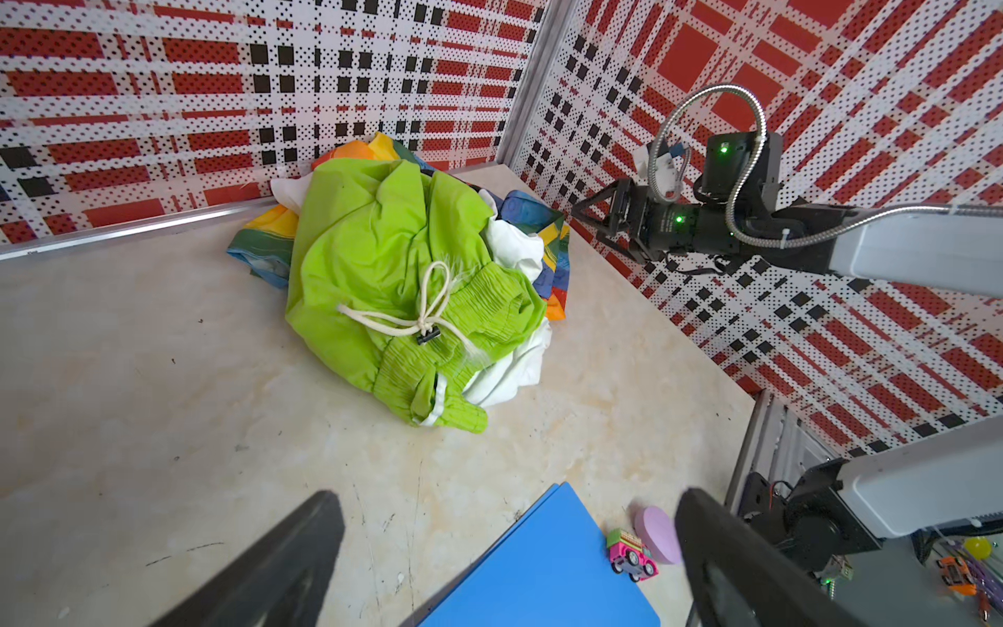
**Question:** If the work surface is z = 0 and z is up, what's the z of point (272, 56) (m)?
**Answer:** about 0.163 m

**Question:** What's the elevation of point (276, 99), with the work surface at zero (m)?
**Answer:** about 0.112 m

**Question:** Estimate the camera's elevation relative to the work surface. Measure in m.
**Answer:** about 0.394 m

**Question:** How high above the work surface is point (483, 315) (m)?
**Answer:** about 0.121 m

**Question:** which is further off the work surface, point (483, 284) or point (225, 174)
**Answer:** point (483, 284)

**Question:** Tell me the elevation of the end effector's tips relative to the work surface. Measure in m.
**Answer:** about 0.297 m

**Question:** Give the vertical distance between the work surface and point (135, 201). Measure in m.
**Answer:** about 0.000 m

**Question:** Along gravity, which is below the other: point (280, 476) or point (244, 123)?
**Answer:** point (280, 476)

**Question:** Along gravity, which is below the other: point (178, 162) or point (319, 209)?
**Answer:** point (178, 162)

